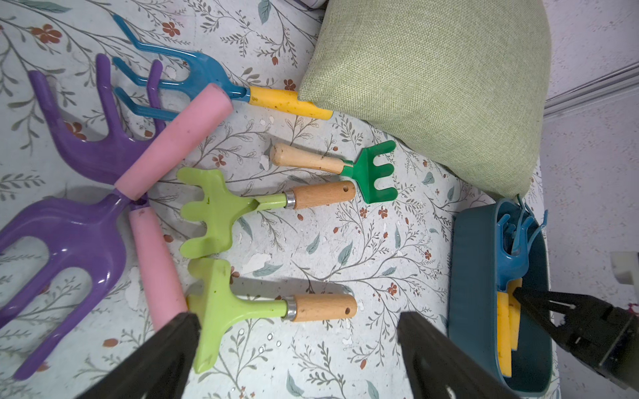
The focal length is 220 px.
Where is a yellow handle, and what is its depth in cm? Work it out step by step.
Pixel: (280, 100)
Edge pixels: (250, 92), (332, 111)
Size in pixels = √((332 − 250)² + (111 − 92)²) = 84 px
Physical size ≈ 9.3 cm
Distance from the camera = focal length × physical size ÷ size in pixels = 220 × 9.3 ÷ 84 = 24.4 cm
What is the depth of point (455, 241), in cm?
36.0
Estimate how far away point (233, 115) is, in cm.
23.2
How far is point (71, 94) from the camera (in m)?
0.175
